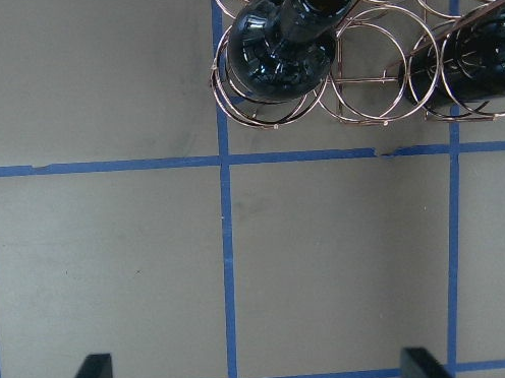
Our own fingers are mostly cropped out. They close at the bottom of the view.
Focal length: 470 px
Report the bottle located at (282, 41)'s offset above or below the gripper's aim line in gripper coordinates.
up by 13.3 cm

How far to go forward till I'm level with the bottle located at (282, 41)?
roughly 12.5 cm

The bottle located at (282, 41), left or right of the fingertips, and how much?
right by 2.5 cm

